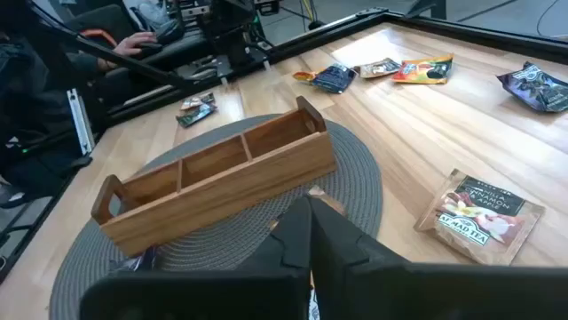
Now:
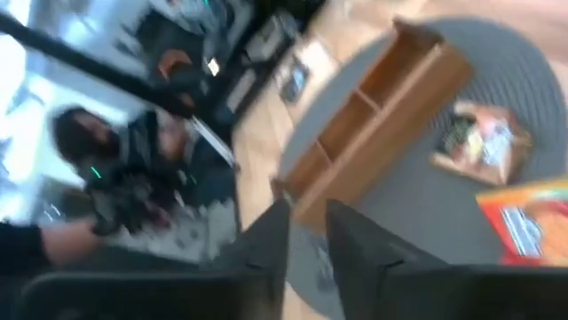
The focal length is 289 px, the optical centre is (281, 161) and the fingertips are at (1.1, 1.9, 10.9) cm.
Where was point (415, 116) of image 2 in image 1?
[277, 180]
